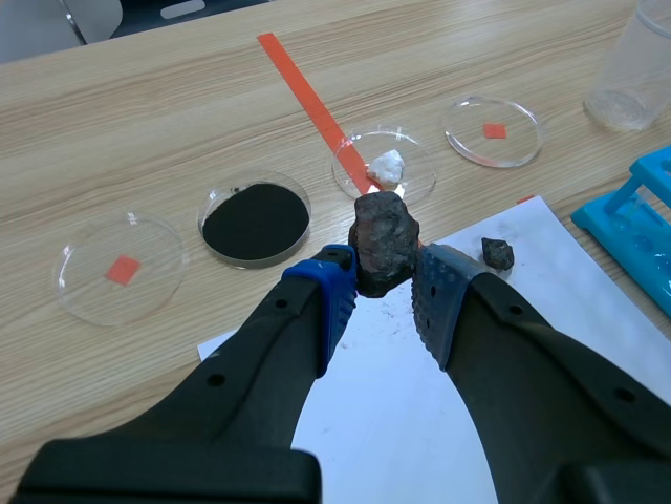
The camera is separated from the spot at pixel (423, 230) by 32.4 cm.
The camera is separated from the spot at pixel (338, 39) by 45.5 cm.
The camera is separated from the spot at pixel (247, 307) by 28.6 cm.
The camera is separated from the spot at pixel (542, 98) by 41.3 cm.
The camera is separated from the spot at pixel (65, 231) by 31.2 cm.
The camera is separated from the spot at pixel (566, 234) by 32.6 cm.
